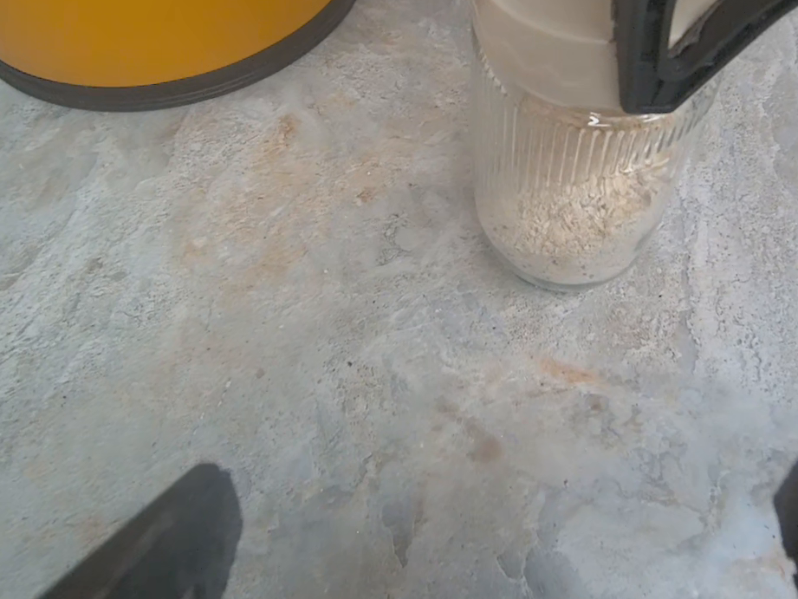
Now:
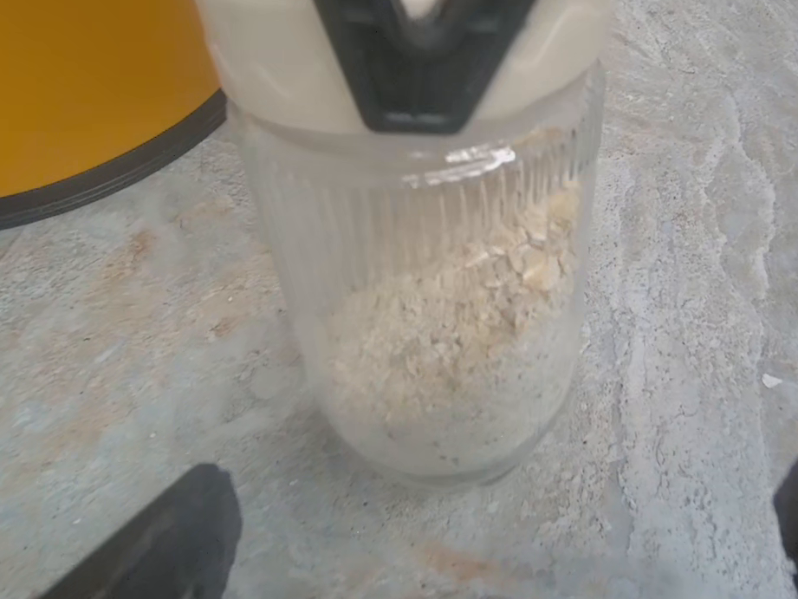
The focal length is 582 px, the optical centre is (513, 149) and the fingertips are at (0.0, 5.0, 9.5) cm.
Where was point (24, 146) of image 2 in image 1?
[193, 39]
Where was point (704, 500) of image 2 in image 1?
[753, 342]
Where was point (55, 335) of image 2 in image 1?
[235, 193]
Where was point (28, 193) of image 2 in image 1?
[188, 79]
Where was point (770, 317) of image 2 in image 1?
out of view
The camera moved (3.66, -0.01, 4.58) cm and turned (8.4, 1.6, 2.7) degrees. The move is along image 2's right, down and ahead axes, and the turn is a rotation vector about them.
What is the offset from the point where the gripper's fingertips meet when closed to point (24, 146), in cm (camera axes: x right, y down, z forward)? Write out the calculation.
Same point in image 1: (193, 39)
Lens distortion: small
With the camera's turn undone = (193, 39) rotated by (-8.4, -1.6, -2.7) degrees = (174, 140)
Shift in x = 174 - 24 = 150 px
Pixels from centre = 174 - 513 = -339 px
Depth = (focal length × move right - pixels from centre × move ahead) / shift = (582 × 3.66 - (-339) × 4.58) / 150 = (2130.12 - (-1552.62)) / 150 = 3682.74 / 150 = 24.6 cm
Right of the camera = (x - centre x) × depth / focal length = (24 - 513) × 24.6 / 582 = -20.7 cm
Down from the camera = (y - centre y) × depth / focal length = (146 - 149) × 24.6 / 582 = -0.1 cm
From the fingertips = (right, down, depth) - fingertips = (-20.7, -0.1, 24.6) - (0.0, 5.0, 9.5) = (-20.7, -5.1, 15.1) cm
Would the fingertips close on that exact spot? no
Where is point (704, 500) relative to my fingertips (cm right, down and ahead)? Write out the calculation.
Same point in image 1: (753, 342)
Lens distortion: small, but non-square pixels can throw off triangulation
Estimated depth ≈ 18.8 cm
Right of the camera ≈ 6.2 cm
Down from the camera ≈ 10.6 cm
From the fingertips = (right, down, depth) - fingertips = (6.2, 10.6, 18.8) - (0.0, 5.0, 9.5) = (6.2, 5.6, 9.3) cm
Would the fingertips close on that exact spot? no
